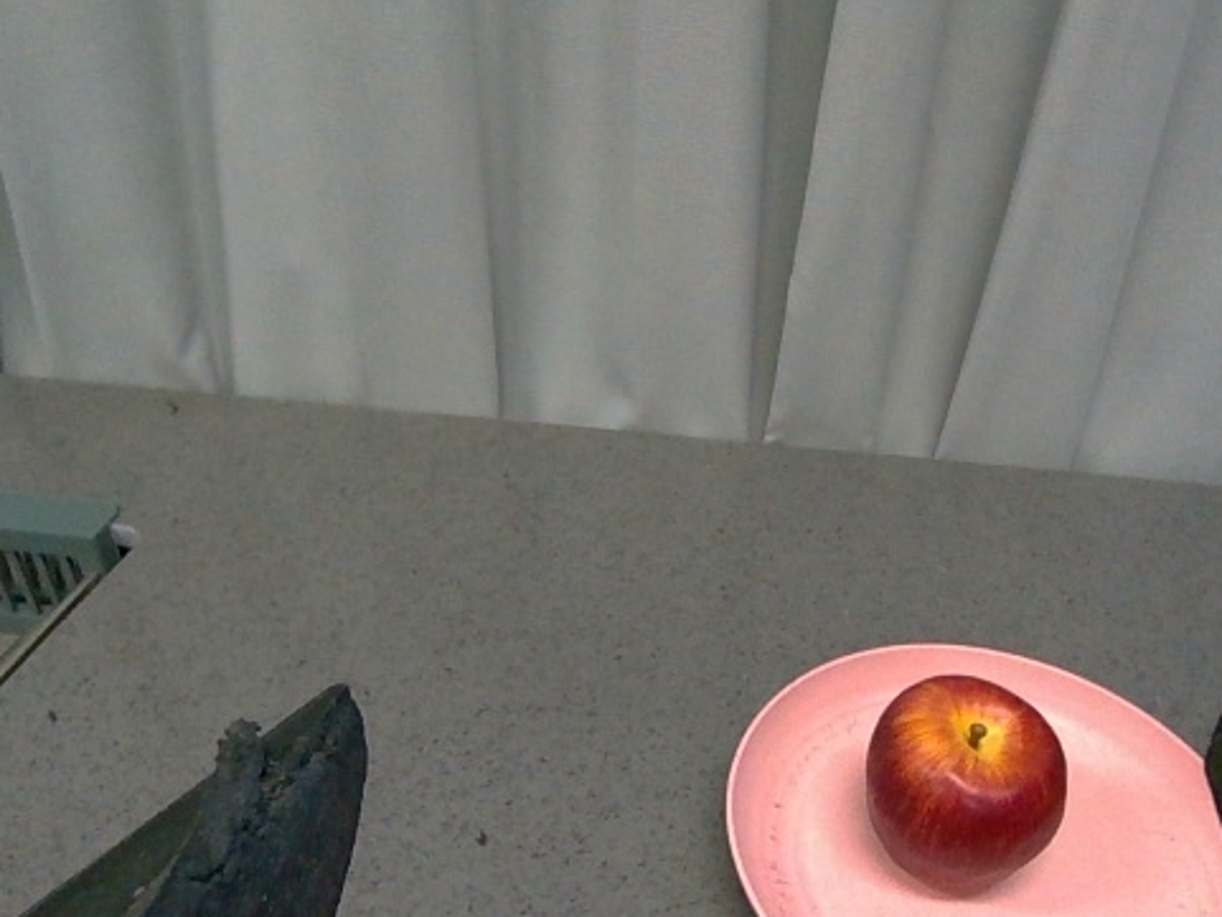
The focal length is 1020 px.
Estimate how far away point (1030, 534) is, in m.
0.670
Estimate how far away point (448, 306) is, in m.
0.719
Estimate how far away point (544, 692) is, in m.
0.516
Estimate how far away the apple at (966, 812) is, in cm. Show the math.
True span ≈ 8.5 cm
Opposite edges: (966, 676), (966, 892)
Apparent span = 892 − 676 = 216 px
Depth = focal length × true span / apparent span = 1020 × 8.5 / 216 = 40.1 cm
